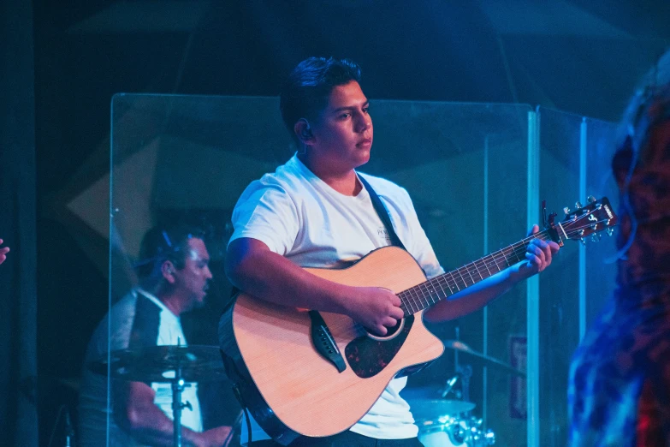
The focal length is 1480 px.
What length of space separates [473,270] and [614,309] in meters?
2.57

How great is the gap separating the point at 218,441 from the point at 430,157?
207cm

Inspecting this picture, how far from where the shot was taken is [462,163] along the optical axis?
8297 mm

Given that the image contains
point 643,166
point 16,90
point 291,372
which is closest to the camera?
point 643,166

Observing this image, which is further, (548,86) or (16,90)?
(548,86)

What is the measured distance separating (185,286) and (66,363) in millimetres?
946

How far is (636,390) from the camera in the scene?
2.32m

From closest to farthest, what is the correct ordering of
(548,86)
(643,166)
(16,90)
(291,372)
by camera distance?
(643,166) → (291,372) → (16,90) → (548,86)

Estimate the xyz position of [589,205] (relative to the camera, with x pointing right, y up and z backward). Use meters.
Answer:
(0.88, 0.06, -5.10)

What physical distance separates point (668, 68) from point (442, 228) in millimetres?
5870

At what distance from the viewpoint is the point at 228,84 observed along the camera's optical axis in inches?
324

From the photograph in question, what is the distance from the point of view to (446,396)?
26.1ft

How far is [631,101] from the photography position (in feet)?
8.56

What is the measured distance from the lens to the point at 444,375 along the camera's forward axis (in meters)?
8.27

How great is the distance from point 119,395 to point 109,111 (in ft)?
5.36

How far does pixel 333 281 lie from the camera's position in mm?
4621

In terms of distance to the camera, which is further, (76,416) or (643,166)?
(76,416)

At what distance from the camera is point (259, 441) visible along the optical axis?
14.6 ft

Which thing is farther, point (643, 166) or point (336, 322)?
point (336, 322)

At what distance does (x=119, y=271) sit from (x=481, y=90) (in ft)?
8.31

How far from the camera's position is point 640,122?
2457mm

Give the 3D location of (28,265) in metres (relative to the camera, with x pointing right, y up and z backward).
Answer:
(-1.57, -0.22, -7.59)

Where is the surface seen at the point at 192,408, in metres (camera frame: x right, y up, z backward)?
(-0.72, -0.94, -7.51)
